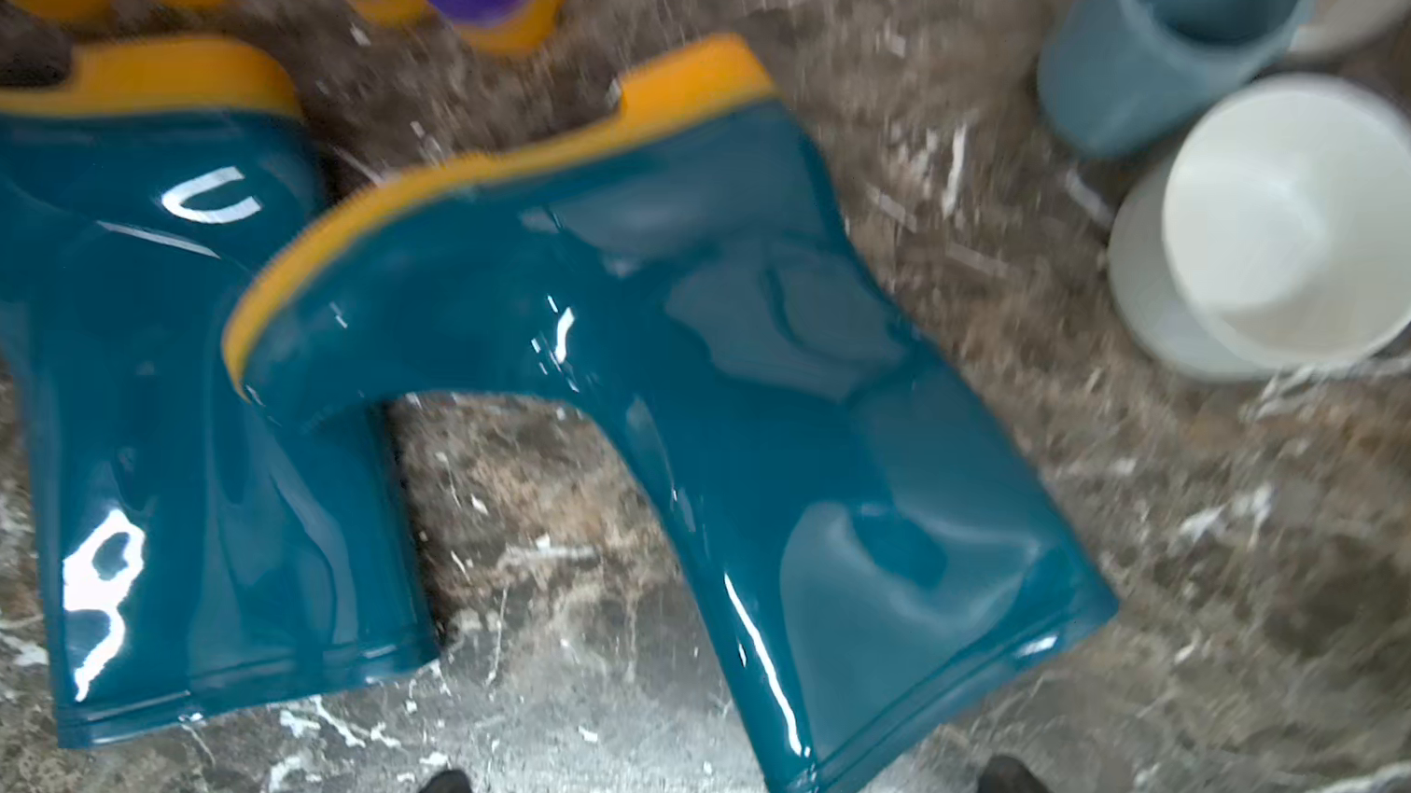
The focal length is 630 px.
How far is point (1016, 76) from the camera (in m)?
0.31
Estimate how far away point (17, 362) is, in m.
0.26
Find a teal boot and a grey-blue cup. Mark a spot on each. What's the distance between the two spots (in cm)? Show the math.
Teal boot: pixel (633, 272), depth: about 25.1 cm
Grey-blue cup: pixel (1193, 8), depth: about 27.4 cm
Gap in the image plane: about 26.8 cm
Depth gap = 27.4 - 25.1 = 2.3 cm
Straight-line distance = sqrt(gap in the image plane^2 + depth gap^2) = sqrt(26.8^2 + 2.3^2) = 26.9 cm
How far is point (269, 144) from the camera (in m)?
0.28
